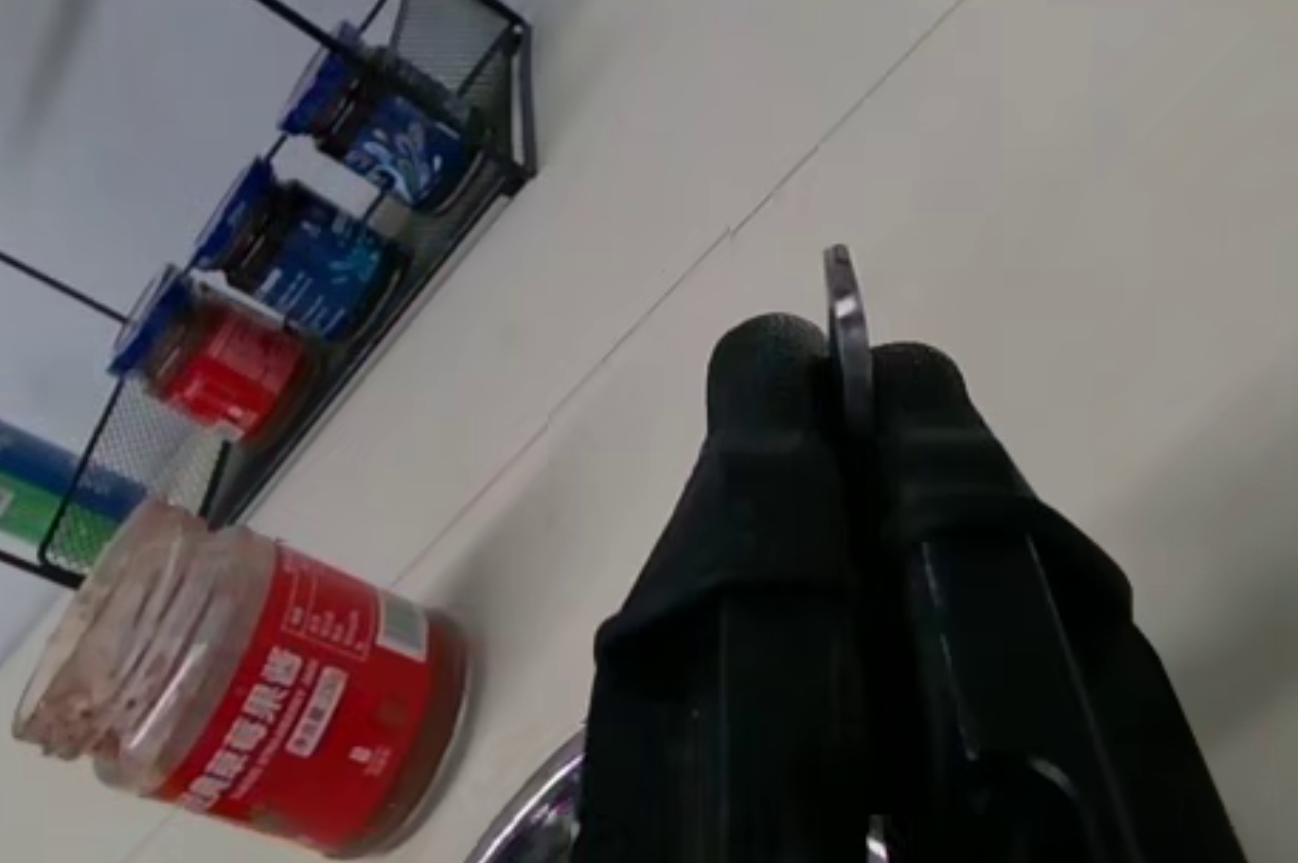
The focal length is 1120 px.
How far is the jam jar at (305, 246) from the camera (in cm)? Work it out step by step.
Real size ≈ 5.3 cm
Edge pixels: (268, 306), (331, 205)
Size in pixels = √((331 - 268)² + (306 - 205)²) = 119 px
Depth = focal length × real size / size in pixels = 1120 × 5.3 / 119 = 49.9 cm
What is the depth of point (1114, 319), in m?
0.165
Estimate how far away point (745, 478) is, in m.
0.071
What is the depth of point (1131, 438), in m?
0.151
